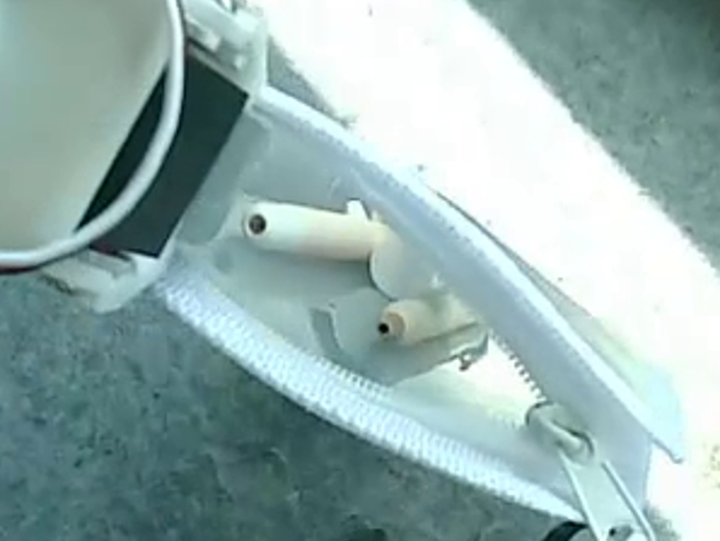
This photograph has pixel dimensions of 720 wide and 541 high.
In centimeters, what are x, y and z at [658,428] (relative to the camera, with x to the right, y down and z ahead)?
(5.0, 2.7, 17.8)

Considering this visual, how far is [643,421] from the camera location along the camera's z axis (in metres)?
0.175

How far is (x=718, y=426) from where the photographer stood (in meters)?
0.374

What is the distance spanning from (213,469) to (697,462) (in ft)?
0.542

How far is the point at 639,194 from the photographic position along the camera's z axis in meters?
0.412

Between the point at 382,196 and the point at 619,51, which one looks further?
the point at 619,51

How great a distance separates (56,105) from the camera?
157 mm

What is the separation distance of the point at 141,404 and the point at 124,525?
4.0 centimetres

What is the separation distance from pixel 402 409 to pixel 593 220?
0.238m

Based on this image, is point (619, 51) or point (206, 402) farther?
point (619, 51)

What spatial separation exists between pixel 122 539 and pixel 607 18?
0.276 metres

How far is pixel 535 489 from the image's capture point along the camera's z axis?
0.575 ft

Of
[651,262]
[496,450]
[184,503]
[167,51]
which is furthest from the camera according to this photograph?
[651,262]

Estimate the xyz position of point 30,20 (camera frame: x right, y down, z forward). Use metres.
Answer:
(-0.044, -0.033, 0.155)

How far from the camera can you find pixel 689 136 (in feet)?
1.396

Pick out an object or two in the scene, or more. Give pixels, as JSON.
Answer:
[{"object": "pouch", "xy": [390, 390]}]

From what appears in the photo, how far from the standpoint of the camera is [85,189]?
157mm

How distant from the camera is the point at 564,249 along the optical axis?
1.307 feet
